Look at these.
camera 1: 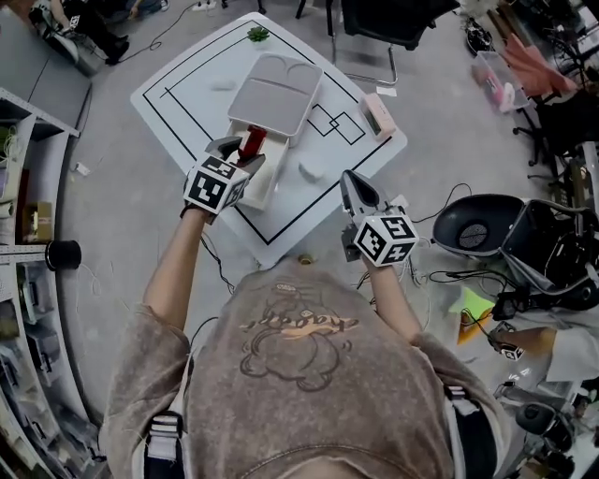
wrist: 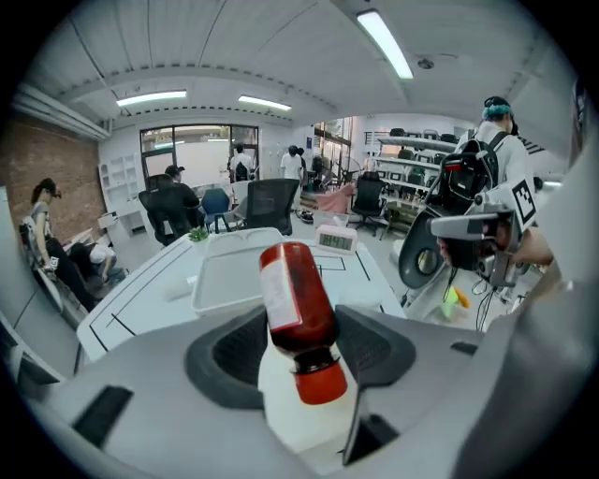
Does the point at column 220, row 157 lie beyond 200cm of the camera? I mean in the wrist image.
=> yep
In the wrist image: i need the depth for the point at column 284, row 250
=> ~10cm
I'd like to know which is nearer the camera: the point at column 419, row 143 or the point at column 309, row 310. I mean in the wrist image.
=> the point at column 309, row 310
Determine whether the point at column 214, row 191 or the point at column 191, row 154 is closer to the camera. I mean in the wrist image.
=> the point at column 214, row 191
